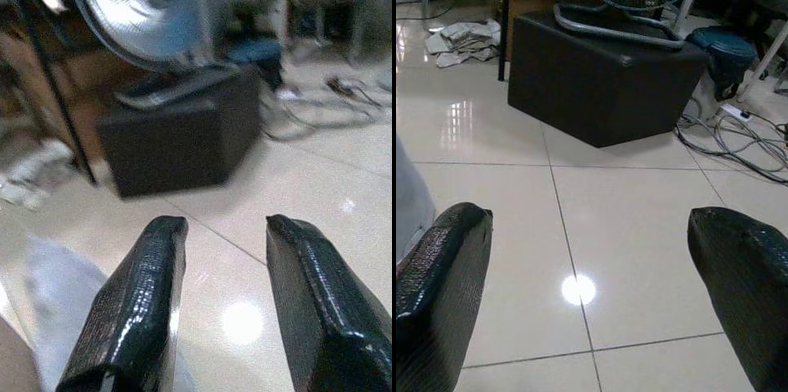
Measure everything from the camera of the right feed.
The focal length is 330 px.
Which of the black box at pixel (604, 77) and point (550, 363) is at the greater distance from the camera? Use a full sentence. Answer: Between point (550, 363) and the black box at pixel (604, 77), the one that lies farther from the camera is the black box at pixel (604, 77).
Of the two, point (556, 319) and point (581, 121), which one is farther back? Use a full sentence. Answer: Seen from the camera, of point (556, 319) and point (581, 121) the further one is point (581, 121).
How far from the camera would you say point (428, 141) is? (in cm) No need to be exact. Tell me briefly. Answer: Measured from the camera, point (428, 141) is 91 centimetres away.
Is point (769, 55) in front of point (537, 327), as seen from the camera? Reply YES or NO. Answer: NO
